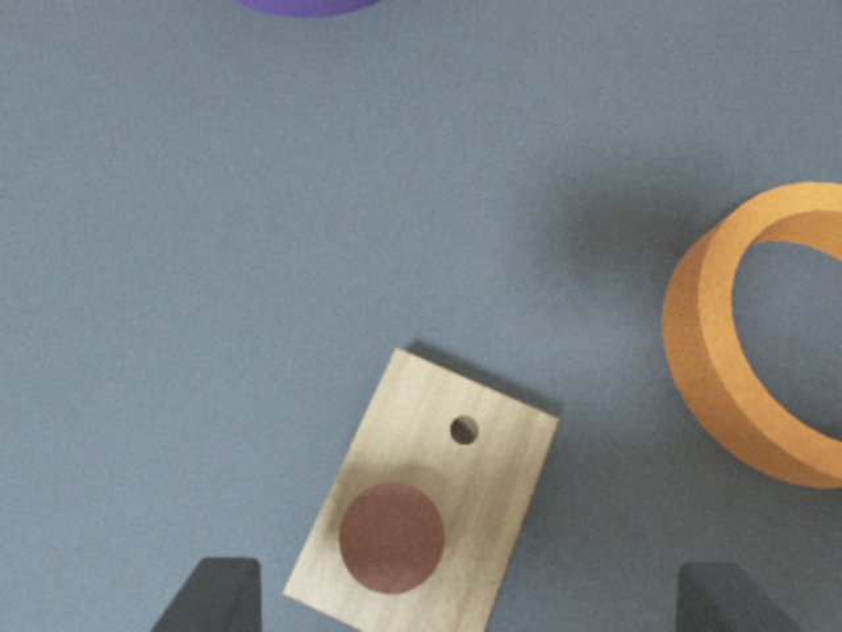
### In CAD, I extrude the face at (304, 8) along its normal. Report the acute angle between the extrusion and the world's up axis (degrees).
90

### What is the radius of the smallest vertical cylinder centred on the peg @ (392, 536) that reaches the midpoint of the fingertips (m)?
0.02

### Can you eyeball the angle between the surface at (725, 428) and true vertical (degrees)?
0

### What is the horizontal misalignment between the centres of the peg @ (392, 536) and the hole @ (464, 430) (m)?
0.03

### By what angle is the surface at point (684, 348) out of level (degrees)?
90

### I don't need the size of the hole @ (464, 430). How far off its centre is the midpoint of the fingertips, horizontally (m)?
0.04

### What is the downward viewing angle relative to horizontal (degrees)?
72

